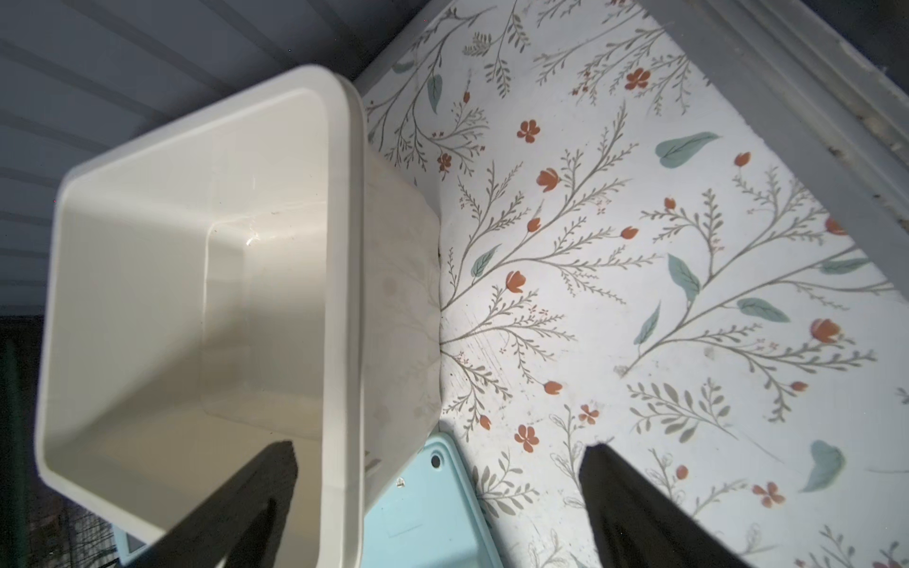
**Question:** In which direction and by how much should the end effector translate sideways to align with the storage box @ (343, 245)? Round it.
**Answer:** left: 4 centimeters

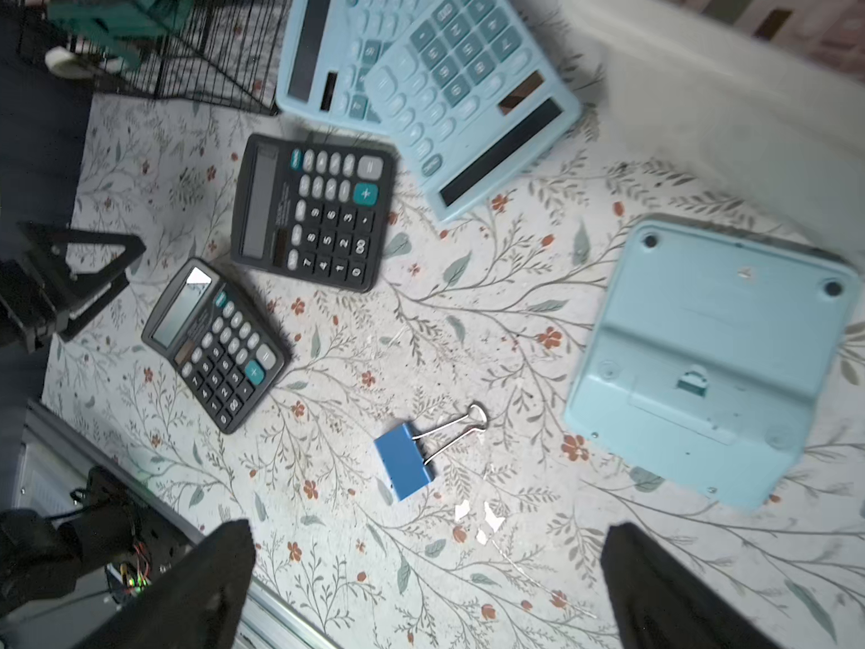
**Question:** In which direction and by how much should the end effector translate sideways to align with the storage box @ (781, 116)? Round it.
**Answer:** right: 11 centimeters

